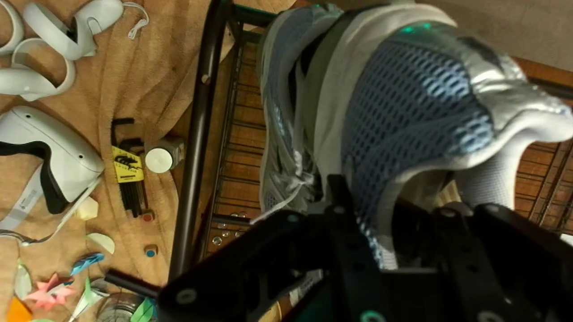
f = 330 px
What's the distance between the point at [194, 289] and the point at [190, 53]? A rough figure will do. Answer in a sentence. A string stretched from the point at [194, 289] to the point at [190, 53] would measure 22 inches.
Which one is more distant from the lens: the point at [241, 44] or the point at [444, 103]? Answer in a sentence. Of the pair the point at [241, 44] and the point at [444, 103], the one farther out is the point at [241, 44].
Distance between the point at [257, 150] and the point at [241, 44] please
A rough figure will do. Answer in a sentence. distance from the point at [257, 150] to the point at [241, 44] is roughly 8 inches
Work out how far the point at [194, 289] is from the camera's viewpoint. A rough figure will do. Answer in a sentence. Along the camera's viewing axis, the point at [194, 289] is 3 inches out.
How far does the point at [190, 53] lie from the point of view of this shot? A rough figure will do. Answer in a sentence. The camera sees the point at [190, 53] at a depth of 23 inches.
Tell me how far it is between the point at [444, 103] and the point at [102, 99]. A rough figure will do. Reply in plain English. Straight-line distance, the point at [444, 103] to the point at [102, 99]: 24 inches.
From where this photo was taken, how far away is the point at [257, 150]? A rough figure will do. Answer in a sentence. Seen from the camera, the point at [257, 150] lies at a depth of 25 inches.
Tell me how far into the scene the point at [139, 131] sits, measured from the camera. A rough figure will do. Answer in a sentence. From where the picture was taken, the point at [139, 131] is about 24 inches away.
